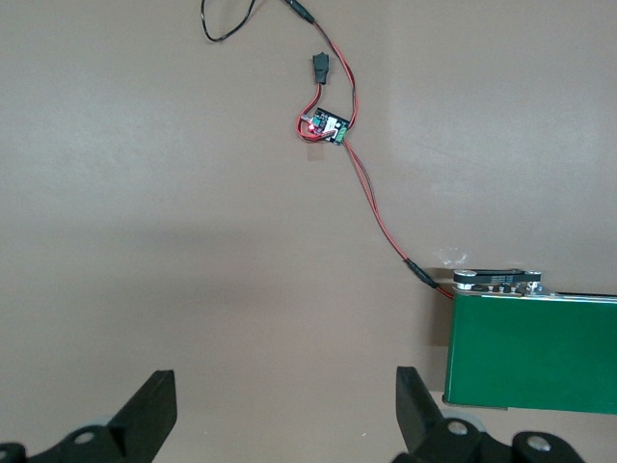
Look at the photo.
### What up/down adjustment of the end effector, in its own frame, centers it on the small circuit board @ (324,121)?
up by 18.7cm

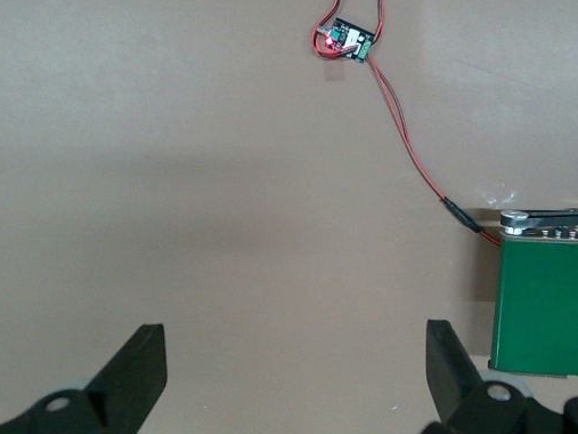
### What up/down adjustment of the end effector, in its own frame, centers it on the small circuit board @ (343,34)?
up by 17.9cm

